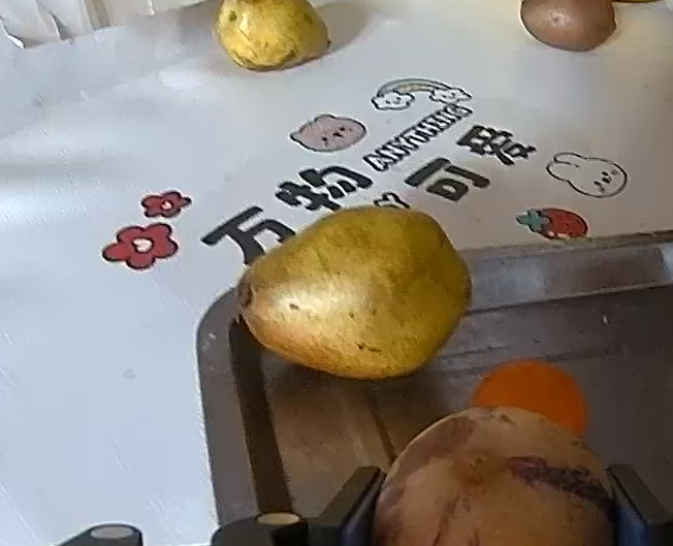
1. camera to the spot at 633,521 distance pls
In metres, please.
about 0.110 m
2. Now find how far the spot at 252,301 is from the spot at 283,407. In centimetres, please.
about 3.7 cm
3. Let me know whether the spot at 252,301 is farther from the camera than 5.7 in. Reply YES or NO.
YES
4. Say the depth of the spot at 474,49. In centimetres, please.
about 49.0 cm
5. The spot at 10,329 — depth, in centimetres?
about 27.2 cm
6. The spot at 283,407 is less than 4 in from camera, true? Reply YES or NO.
NO
